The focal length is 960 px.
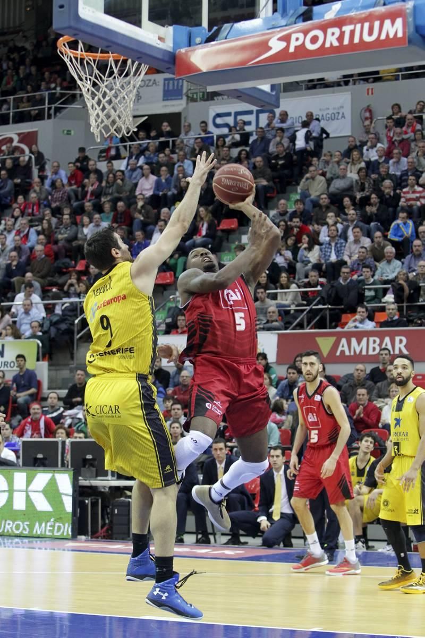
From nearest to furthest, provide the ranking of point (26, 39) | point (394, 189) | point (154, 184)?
point (394, 189), point (154, 184), point (26, 39)

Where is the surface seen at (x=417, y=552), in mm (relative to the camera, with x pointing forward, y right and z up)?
(11258, 2415, -2743)

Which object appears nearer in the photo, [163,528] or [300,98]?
[163,528]

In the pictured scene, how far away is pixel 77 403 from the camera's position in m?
16.0

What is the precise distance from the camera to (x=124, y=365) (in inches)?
222

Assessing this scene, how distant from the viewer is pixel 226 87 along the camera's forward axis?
8492 millimetres

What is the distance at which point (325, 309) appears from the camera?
15.8 meters

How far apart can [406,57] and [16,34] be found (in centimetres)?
2437

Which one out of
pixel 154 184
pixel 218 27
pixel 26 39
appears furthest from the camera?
pixel 26 39

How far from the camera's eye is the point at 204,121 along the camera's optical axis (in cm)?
2164

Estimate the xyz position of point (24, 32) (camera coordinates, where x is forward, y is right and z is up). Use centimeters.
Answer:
(2964, -583, 888)

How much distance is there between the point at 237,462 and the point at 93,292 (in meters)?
1.67

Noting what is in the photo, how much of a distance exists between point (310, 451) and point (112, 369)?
4406mm

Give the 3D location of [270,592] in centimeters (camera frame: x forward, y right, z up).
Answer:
(773, 47, -221)

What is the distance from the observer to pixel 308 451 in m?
9.69

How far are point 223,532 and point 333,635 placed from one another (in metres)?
7.68

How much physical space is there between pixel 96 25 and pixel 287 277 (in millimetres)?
9251

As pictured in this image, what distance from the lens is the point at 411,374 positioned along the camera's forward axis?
8336 mm

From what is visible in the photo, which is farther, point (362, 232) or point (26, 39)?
point (26, 39)

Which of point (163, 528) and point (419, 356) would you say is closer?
point (163, 528)

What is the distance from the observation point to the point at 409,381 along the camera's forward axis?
8367 mm

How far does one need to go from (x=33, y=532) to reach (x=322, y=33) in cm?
770

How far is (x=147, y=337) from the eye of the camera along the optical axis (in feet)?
18.6
